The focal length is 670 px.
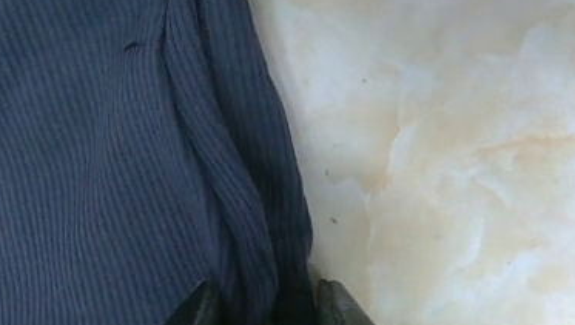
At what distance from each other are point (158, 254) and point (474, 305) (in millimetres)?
72

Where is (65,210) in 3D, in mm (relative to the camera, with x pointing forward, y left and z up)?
(158, 53, -12)

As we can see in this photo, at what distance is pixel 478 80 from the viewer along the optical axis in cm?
14.4

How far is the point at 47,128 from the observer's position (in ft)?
0.524

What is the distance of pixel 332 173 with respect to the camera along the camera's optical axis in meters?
0.151

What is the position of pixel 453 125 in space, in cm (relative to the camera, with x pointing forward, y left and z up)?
(14.5, -3.6, 0.8)

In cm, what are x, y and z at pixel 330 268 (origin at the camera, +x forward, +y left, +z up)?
(15.1, -1.0, -2.4)

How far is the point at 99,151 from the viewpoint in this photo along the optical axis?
15.7 cm

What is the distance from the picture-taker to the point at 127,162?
154 mm

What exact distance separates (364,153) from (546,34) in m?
0.045

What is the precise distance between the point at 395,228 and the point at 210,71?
0.054 m

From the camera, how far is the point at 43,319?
0.159 metres

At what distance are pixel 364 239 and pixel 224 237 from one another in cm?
3.1

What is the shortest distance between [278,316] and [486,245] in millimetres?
48

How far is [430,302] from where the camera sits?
0.146 m

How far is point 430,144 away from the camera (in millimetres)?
146

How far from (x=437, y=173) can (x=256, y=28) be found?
0.052 m

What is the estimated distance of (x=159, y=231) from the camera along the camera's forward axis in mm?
153
